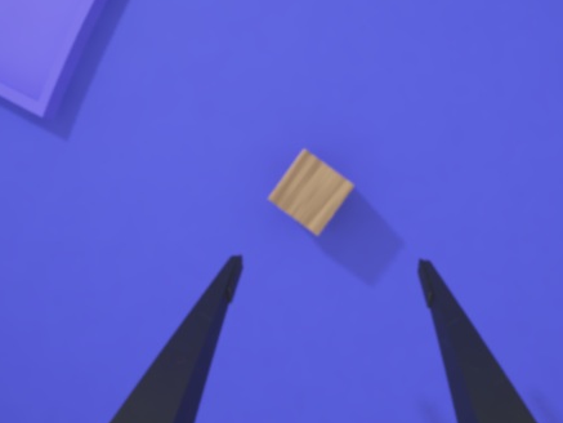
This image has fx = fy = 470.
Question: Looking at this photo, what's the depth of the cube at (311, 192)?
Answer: About 0.204 m.

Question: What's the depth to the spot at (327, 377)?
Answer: About 0.237 m.

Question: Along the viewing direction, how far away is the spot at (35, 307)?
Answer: About 0.254 m.

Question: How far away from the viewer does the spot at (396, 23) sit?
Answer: About 0.220 m.

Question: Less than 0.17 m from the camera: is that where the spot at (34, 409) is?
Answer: Nope.

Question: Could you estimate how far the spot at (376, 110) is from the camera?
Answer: About 0.225 m.

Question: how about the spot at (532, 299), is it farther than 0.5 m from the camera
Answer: Nope.

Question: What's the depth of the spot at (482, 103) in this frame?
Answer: About 0.218 m.

